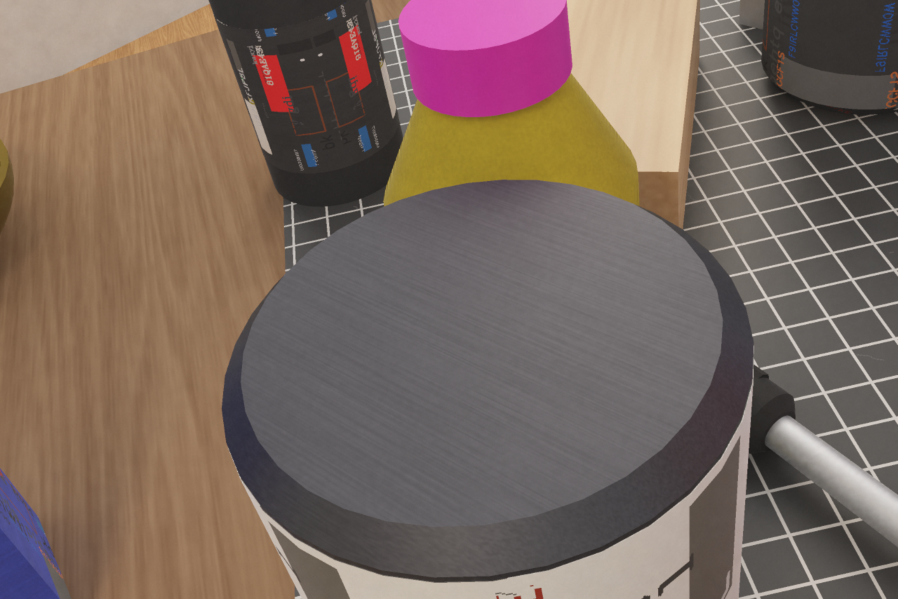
The distance between the lens and the spot at (574,43) is 33.4 cm.
The distance between the lens and the spot at (477,201) is 15.2 cm.
The distance between the lens and the spot at (102,462) is 27.6 cm.
The distance between the lens and the spot at (580,413) is 11.7 cm.
The distance between the lens and the spot at (478,590) is 10.9 cm.
